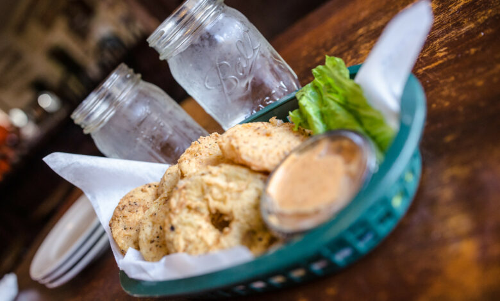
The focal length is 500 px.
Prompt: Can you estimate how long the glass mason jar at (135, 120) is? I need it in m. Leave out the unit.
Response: 0.134

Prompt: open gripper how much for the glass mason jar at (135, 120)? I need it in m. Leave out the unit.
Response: 0.085

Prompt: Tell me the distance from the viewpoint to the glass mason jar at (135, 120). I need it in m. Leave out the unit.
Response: 0.527

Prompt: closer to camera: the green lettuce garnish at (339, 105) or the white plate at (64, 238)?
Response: green lettuce garnish

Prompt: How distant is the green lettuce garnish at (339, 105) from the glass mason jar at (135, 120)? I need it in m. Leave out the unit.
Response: 0.242

